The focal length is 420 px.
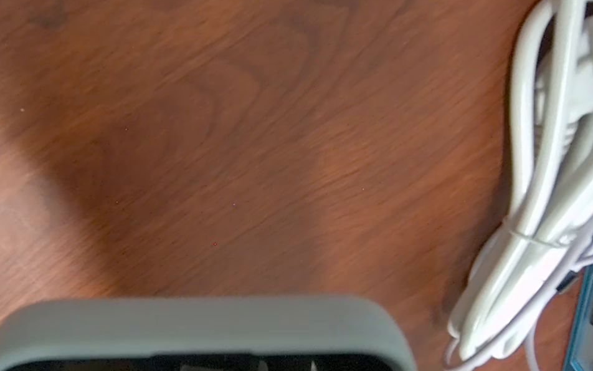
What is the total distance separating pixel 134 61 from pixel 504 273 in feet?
0.624

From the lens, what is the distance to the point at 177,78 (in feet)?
0.408

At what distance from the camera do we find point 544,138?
19.6 centimetres

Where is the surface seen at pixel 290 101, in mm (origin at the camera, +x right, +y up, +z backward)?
(-4, 27, -150)

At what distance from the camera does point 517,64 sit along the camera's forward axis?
0.189 meters

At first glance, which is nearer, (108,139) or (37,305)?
(37,305)

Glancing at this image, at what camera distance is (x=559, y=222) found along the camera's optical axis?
207 mm

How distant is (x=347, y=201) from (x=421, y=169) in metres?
0.038

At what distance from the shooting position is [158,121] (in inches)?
5.04

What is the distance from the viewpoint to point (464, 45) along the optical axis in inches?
7.00

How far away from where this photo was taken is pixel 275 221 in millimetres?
175

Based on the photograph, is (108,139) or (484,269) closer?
(108,139)

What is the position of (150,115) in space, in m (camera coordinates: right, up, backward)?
(-0.046, 0.021, -0.125)

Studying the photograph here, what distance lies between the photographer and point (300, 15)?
136mm

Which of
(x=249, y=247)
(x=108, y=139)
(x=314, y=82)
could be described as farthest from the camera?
(x=249, y=247)

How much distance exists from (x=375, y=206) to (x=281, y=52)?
8.8 centimetres

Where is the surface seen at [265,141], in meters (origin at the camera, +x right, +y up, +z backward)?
(-0.013, 0.015, -0.153)

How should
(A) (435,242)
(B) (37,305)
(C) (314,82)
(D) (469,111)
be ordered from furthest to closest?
(A) (435,242)
(D) (469,111)
(C) (314,82)
(B) (37,305)

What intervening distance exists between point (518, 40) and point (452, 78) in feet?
0.091

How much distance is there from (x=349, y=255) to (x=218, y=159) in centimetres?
9.0

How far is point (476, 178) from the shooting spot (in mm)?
226

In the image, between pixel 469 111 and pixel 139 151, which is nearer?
pixel 139 151
